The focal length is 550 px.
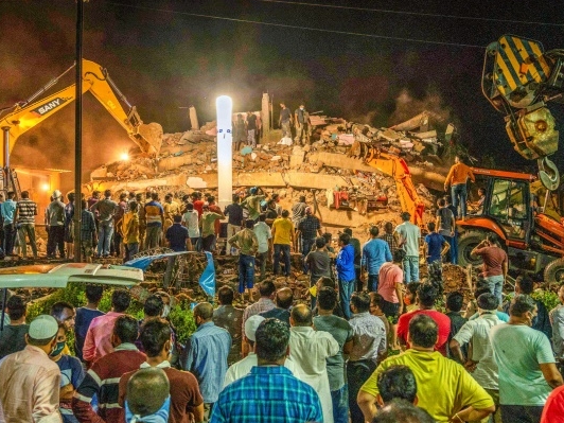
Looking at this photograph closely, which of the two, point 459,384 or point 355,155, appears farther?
point 355,155

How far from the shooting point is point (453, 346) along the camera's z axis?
16.8 feet

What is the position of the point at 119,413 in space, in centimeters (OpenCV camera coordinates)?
(-113, 140, 376)

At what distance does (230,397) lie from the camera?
2.86 metres

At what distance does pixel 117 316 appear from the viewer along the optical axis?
4853 mm

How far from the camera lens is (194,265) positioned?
10902mm

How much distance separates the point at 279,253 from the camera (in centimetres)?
1196

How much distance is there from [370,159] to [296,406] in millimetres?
15763

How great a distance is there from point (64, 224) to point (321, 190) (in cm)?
1429

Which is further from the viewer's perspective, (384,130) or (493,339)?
(384,130)

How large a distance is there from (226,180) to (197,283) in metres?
9.00

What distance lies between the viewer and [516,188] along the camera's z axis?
13664 mm

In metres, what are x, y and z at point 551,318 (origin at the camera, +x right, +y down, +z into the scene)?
(2.78, 1.10, 5.71)

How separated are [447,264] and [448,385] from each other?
11084 mm

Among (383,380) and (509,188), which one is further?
(509,188)

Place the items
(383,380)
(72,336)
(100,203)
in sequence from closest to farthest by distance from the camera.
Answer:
(383,380), (72,336), (100,203)

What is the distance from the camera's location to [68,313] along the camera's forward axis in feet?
17.4

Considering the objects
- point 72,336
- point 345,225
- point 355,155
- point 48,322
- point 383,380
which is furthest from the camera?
point 355,155

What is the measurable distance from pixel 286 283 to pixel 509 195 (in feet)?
20.1

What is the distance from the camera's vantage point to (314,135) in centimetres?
3225

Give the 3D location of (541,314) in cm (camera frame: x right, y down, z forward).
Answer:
(326, 129, 697)

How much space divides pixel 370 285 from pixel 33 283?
7181 millimetres

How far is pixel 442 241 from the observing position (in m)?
12.1
